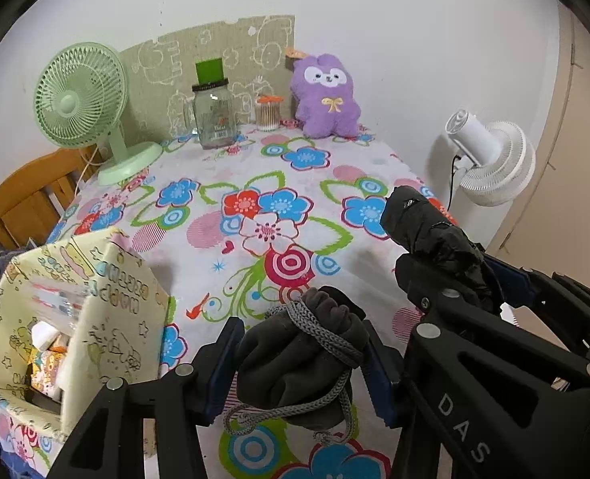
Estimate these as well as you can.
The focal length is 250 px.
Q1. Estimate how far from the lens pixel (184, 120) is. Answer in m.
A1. It's 0.533m away.

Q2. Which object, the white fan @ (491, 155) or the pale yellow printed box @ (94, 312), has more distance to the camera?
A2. The white fan, it's more distant.

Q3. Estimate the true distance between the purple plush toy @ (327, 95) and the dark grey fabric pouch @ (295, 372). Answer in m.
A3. Straight line: 0.498m.

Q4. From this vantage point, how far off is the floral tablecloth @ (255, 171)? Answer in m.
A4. 0.383m.

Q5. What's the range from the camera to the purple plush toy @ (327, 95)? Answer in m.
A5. It's 0.438m away.

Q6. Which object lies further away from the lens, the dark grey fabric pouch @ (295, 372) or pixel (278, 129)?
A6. Pixel (278, 129), it's more distant.

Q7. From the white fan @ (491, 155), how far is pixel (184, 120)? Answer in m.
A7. It's about 0.815m.

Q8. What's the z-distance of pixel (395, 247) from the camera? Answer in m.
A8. It's 0.260m away.

